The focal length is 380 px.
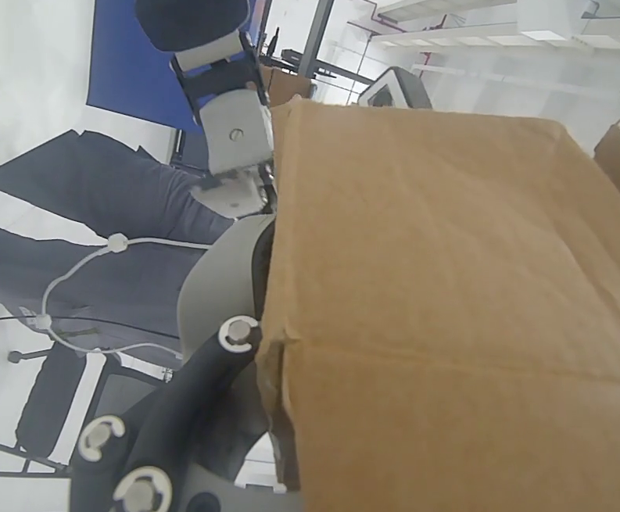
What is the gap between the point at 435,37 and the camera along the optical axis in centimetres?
662.2

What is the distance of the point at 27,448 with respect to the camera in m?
1.177

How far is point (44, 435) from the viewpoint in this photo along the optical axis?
122.4 cm

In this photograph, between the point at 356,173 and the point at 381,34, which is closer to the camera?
the point at 356,173

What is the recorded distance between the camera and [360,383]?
0.066m

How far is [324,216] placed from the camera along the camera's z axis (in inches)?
3.53

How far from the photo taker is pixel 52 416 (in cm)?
126.2

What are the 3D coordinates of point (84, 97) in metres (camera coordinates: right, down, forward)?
(-0.299, -0.210, 0.468)

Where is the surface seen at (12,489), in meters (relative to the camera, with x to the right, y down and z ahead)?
(-1.555, 1.227, 1.783)

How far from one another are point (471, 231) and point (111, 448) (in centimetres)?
9.0

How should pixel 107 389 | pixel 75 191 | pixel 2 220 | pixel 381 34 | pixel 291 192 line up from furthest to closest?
pixel 381 34 > pixel 107 389 > pixel 2 220 > pixel 75 191 > pixel 291 192

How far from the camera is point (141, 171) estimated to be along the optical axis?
87.1 centimetres

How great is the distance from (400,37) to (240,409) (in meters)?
8.263

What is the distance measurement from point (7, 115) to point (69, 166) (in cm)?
56.9

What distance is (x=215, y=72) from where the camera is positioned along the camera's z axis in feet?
0.708

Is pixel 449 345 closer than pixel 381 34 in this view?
Yes

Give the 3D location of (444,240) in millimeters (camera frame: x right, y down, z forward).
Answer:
(31, -4, 89)

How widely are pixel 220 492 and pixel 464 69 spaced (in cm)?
787.2

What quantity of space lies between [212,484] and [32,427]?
1.547 m

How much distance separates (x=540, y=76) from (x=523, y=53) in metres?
0.581

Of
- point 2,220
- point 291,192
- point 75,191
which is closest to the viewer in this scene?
point 291,192

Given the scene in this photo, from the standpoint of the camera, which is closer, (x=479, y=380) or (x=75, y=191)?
(x=479, y=380)

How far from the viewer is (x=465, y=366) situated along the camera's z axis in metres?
0.070
